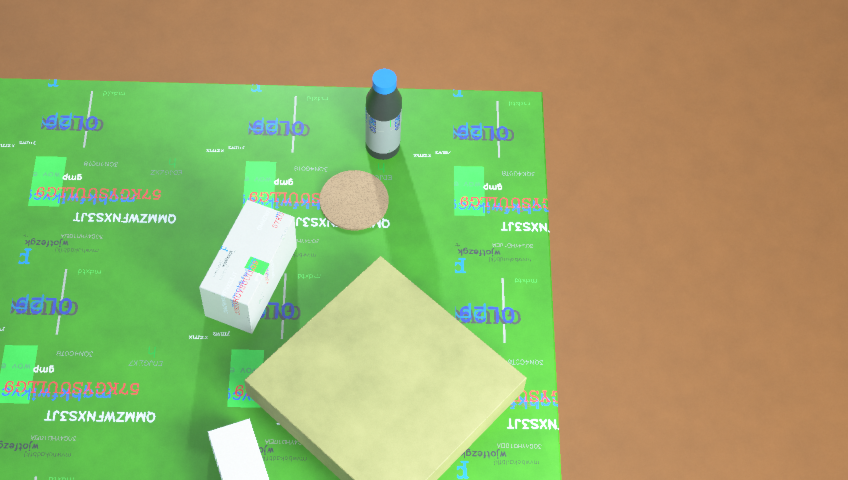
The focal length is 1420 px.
### Estimate the real-world distance between the bottle near (383, 116) and the spot at (337, 202).
a: 0.06 metres
b: 0.13 metres
c: 0.09 metres
b

### What's the camera's distance to the bottle near (383, 116)?
a: 1.16 metres
b: 0.75 metres
c: 1.79 metres
d: 2.78 metres
c

### Looking at this photo, what's the depth of the spot at (498, 367)?
a: 2.47 metres
b: 1.69 metres
b

### What's the camera's distance to the box near (248, 266)?
a: 1.70 metres
b: 3.06 metres
a

### What depth would a depth sensor at the camera report for the coaster near (354, 200)?
a: 2.88 metres
b: 1.84 metres
b

### How far is the spot at (196, 95) from me, looking through this camera?
a: 3.42 metres
b: 1.92 metres
c: 1.08 metres
d: 6.08 metres
b

